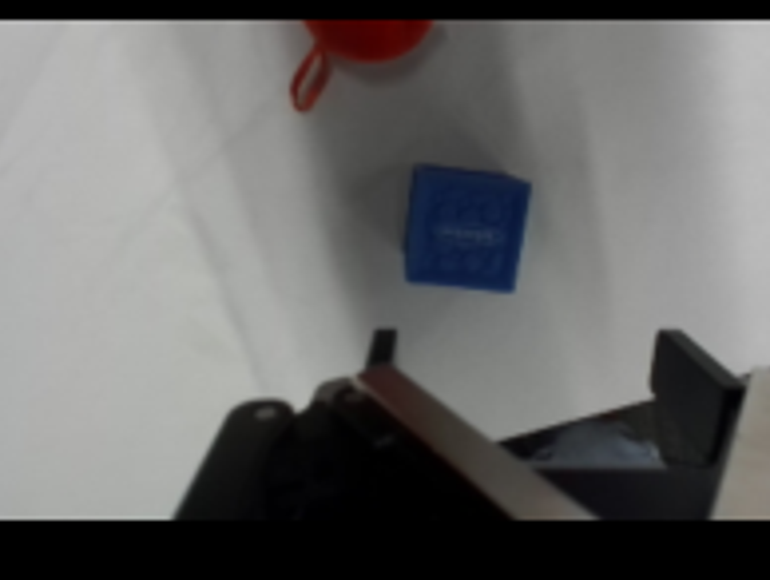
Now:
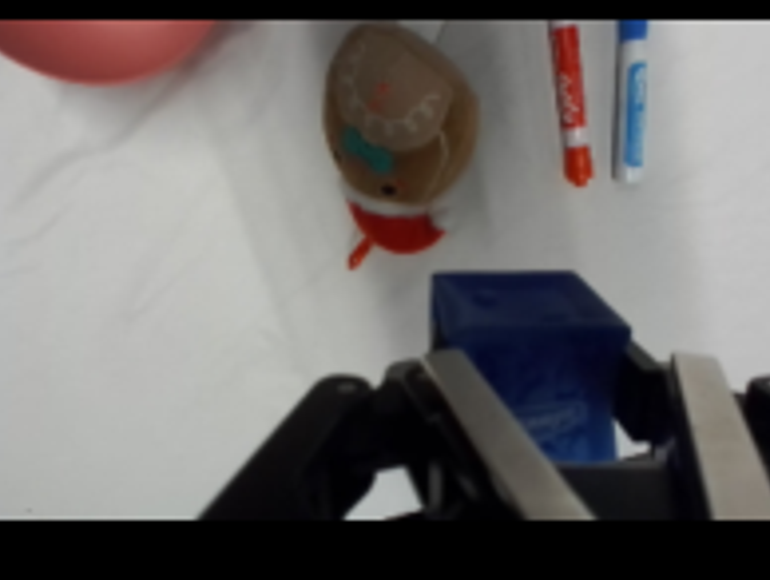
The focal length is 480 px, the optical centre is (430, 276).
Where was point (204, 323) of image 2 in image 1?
[92, 196]
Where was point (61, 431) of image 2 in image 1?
out of view
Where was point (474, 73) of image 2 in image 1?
out of view
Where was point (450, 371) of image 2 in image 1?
on the gripper
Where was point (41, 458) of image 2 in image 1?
out of view
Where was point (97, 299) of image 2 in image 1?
out of view
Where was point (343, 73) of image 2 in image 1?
out of view
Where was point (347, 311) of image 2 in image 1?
[296, 180]
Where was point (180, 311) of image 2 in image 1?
[56, 178]
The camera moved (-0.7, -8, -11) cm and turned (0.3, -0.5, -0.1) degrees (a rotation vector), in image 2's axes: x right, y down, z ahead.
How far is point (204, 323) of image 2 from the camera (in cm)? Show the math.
Match in image 1: (92, 196)
Lens distortion: small
With the camera's turn undone = (92, 196) rotated by (-0.3, 0.5, 0.1) degrees = (99, 198)
Disparity in y = 198 - 323 = -125 px
Pixels from centre = 198 - 276 = -78 px
Depth = (focal length * move down - pixels from centre * move ahead) / disparity = (480 * (-8) - (-78) * (-11)) / (-125) = (-3840 - 858) / (-125) = -4698 / (-125) = 37.6 cm
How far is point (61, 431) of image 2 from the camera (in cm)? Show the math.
Match in image 1: out of view, so can't triangulate
Depth by eye: about 39.4 cm
